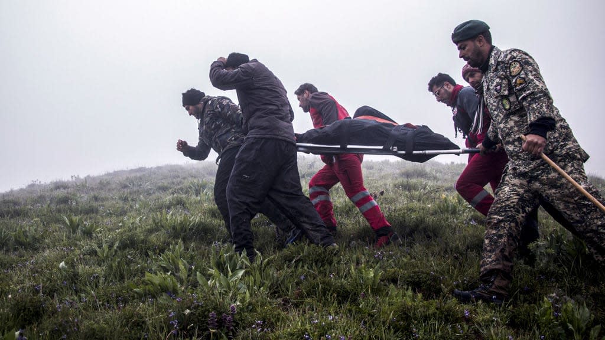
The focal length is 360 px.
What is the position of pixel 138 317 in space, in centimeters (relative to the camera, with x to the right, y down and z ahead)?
(-135, 122, 300)

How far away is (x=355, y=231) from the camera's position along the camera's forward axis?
5.52m

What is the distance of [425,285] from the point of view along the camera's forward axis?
11.3 feet

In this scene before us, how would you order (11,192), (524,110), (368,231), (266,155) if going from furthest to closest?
1. (11,192)
2. (368,231)
3. (266,155)
4. (524,110)

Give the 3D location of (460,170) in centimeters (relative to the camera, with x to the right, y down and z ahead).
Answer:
(639, 1, 1473)

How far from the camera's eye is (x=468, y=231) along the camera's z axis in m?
4.97

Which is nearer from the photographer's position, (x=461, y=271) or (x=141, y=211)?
(x=461, y=271)

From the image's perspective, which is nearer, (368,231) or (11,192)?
(368,231)

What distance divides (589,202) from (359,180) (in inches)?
114

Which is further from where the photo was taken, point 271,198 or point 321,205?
point 321,205

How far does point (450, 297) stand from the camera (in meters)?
3.29

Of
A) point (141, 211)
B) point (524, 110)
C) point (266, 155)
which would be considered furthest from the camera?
point (141, 211)

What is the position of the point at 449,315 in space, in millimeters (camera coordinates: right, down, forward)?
(1166, 1152, 2879)

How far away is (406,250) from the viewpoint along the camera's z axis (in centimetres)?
446

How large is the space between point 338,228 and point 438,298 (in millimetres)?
2567

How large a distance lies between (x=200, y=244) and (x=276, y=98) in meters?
2.35

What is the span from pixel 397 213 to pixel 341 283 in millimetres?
2869

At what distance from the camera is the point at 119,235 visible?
536 cm

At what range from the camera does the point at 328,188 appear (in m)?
6.08

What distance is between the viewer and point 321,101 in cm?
619

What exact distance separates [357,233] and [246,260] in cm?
204

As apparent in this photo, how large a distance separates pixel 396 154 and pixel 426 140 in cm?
43

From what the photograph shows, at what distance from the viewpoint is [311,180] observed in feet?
20.5
